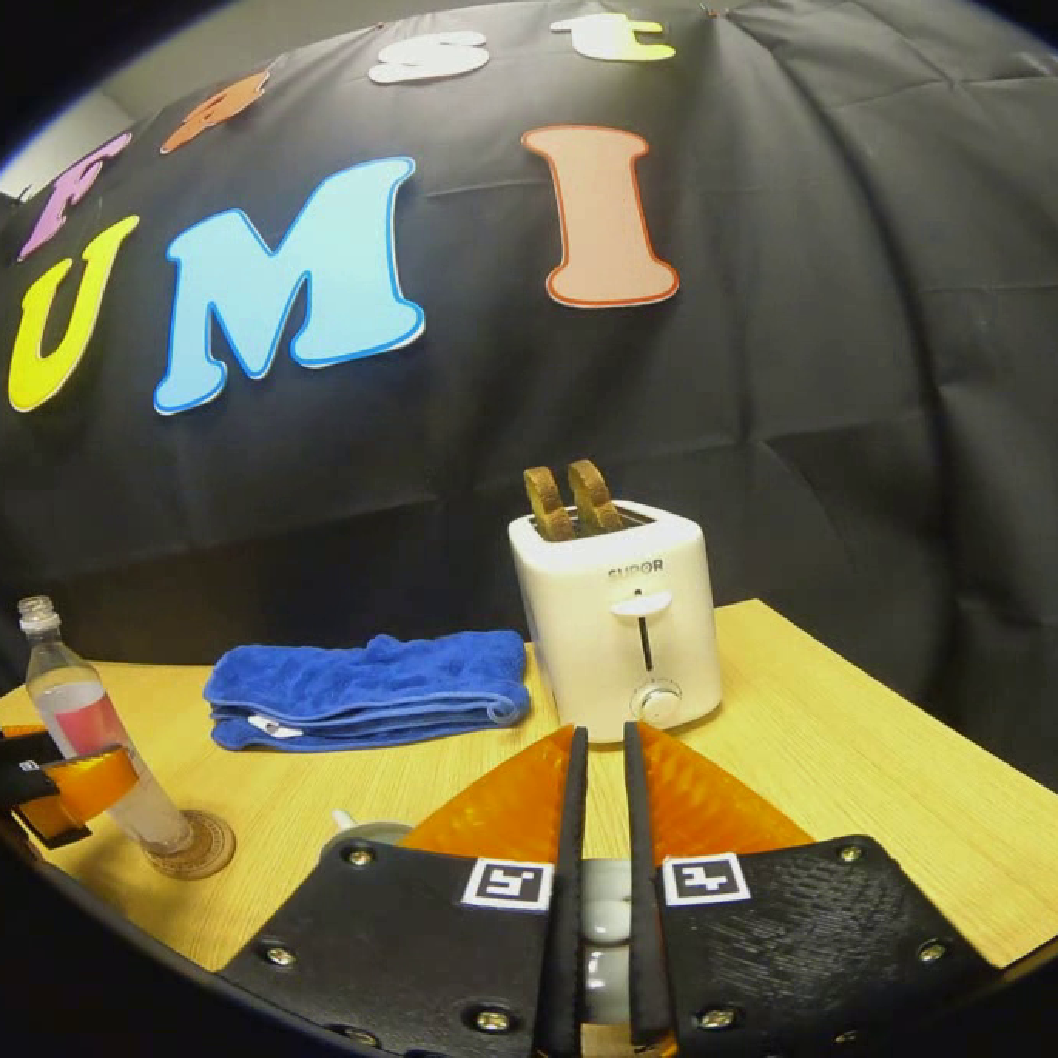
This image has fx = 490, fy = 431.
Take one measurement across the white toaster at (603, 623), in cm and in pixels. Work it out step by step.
Physical size ≈ 12.1 cm
Edges: (532, 635), (713, 605)
Size in pixels = √((713 − 532)² + (635 − 605)²) = 183 px
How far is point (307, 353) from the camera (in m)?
0.425
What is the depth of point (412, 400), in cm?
46.2
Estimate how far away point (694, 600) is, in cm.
31.0
